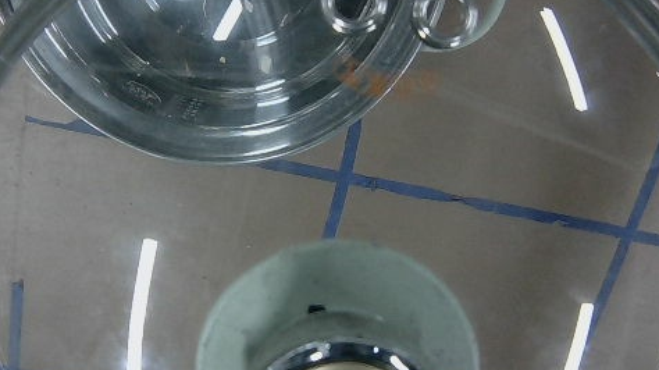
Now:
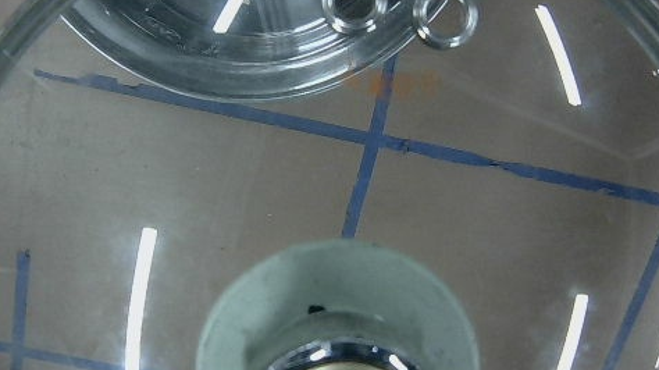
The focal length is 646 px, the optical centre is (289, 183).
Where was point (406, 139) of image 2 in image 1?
[375, 177]
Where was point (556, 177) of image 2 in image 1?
[515, 210]
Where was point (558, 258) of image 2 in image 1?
[518, 283]
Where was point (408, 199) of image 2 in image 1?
[377, 231]
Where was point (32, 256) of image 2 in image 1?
[26, 289]
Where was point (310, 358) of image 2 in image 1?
moved
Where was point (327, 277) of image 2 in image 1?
moved
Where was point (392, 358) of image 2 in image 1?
moved
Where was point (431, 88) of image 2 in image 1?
[397, 130]
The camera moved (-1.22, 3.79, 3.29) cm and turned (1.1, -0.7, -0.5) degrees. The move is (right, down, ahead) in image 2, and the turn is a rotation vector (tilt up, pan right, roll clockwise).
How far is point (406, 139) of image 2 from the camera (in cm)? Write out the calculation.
Same point in image 1: (375, 177)
Lens distortion: small
With the camera's turn undone = (375, 177) rotated by (-1.1, 0.7, 0.5) degrees = (383, 190)
Disparity in y = 190 − 139 = 51 px
Pixels from centre = 190 − 183 = 7 px
Depth = (focal length × move down − pixels from centre × move ahead) ÷ disparity = (646 × 3.79 − 7 × 3.29) ÷ 51 = (2448.34 − 23.03) ÷ 51 = 2425.31 ÷ 51 = 47.6 cm
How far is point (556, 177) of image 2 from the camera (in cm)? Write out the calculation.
Same point in image 1: (515, 210)
Lens distortion: small
With the camera's turn undone = (515, 210) rotated by (-1.1, 0.7, 0.5) degrees = (524, 225)
Disparity in y = 225 − 177 = 48 px
Pixels from centre = 225 − 183 = 42 px
Depth = (focal length × move down − pixels from centre × move ahead) ÷ disparity = (646 × 3.79 − 42 × 3.29) ÷ 48 = (2448.34 − 138.18) ÷ 48 = 2310.16 ÷ 48 = 48.1 cm
